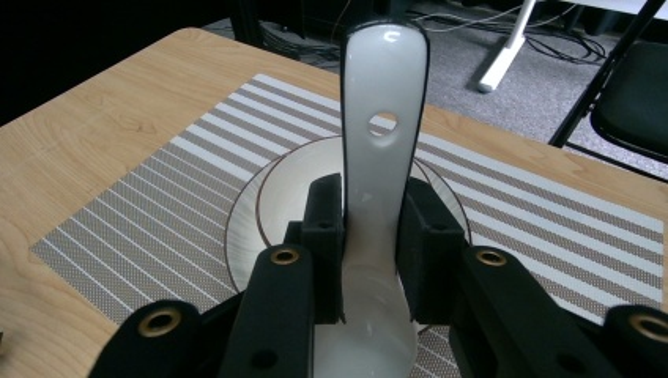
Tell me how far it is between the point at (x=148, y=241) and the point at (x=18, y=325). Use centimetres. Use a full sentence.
A straight line from the point at (x=148, y=241) to the point at (x=18, y=325) would be 10.0cm long.

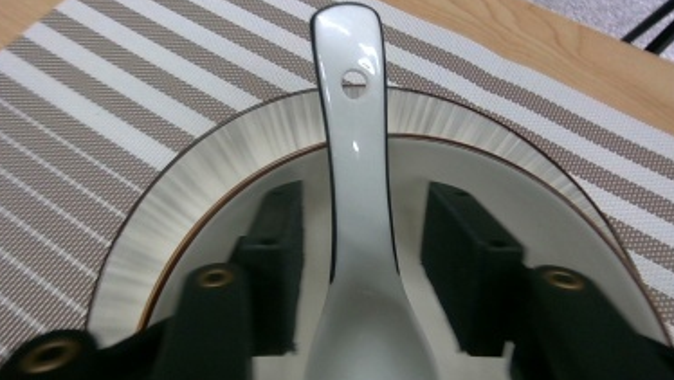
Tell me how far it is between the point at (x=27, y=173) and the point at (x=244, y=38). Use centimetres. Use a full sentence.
A straight line from the point at (x=27, y=173) to the point at (x=244, y=38) would be 12.2cm long.

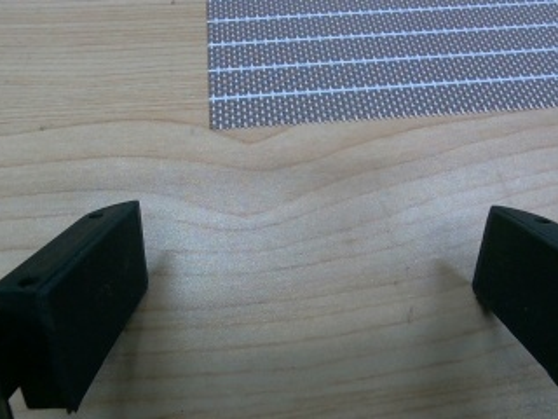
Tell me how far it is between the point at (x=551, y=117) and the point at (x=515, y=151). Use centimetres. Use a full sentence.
A straight line from the point at (x=551, y=117) to the point at (x=515, y=151) would be 2.0cm long.

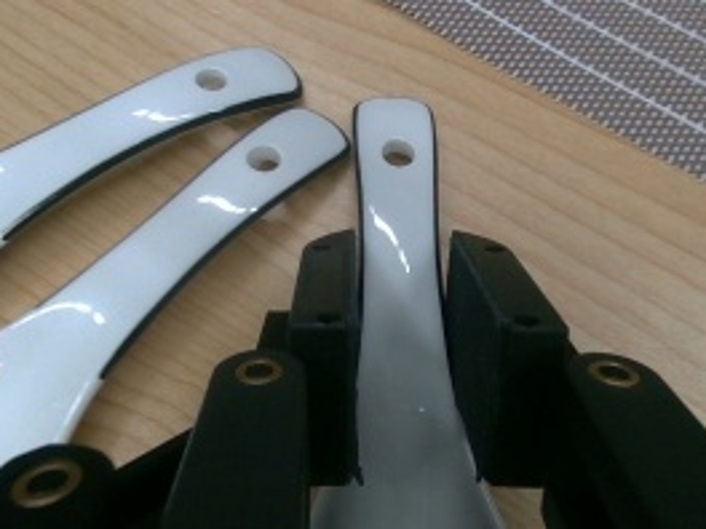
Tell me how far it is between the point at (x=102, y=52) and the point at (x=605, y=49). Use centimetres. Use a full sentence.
A straight line from the point at (x=102, y=52) to the point at (x=605, y=49) would be 12.1cm long.

